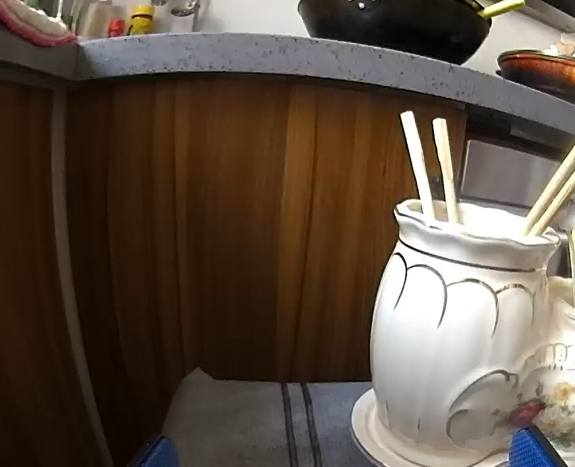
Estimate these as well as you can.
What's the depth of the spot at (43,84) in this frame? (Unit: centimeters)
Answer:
Roughly 34.5 centimeters from the viewpoint.
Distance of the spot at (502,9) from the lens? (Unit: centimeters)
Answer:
Around 55.8 centimeters.
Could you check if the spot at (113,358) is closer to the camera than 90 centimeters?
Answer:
Yes
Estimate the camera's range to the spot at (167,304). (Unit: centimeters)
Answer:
Close to 47.0 centimeters.
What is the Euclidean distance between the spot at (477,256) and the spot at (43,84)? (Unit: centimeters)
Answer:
I get 41.0 centimeters.
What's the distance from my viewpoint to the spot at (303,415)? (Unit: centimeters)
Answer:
The camera is 25.6 centimeters from the spot at (303,415).
